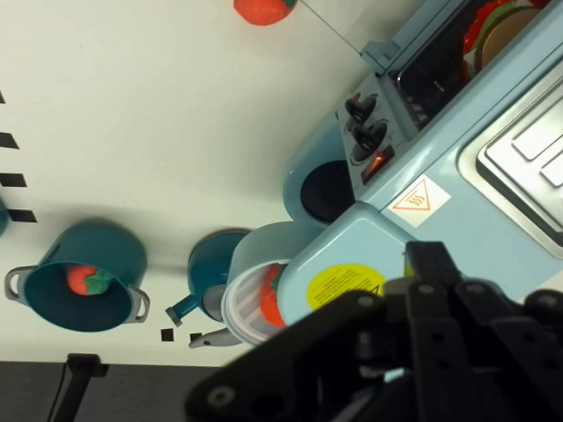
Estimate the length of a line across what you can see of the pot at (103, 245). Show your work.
True size ≈ 13.6 cm
Edges: (77, 331), (88, 219)
Apparent size = sqrt((88 - 77)^2 + (331 - 219)^2) = 113 px
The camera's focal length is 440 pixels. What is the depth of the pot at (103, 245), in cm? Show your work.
Distance from the camera = focal length * true size / apparent size = 440 * 13.6 / 113 = 53.0 cm
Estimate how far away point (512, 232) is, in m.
0.33
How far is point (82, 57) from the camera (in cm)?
42.7
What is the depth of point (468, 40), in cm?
34.4
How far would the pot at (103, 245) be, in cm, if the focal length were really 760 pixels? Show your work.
Distance from the camera = focal length * true size / apparent size = 760 * 13.6 / 113 = 91.5 cm
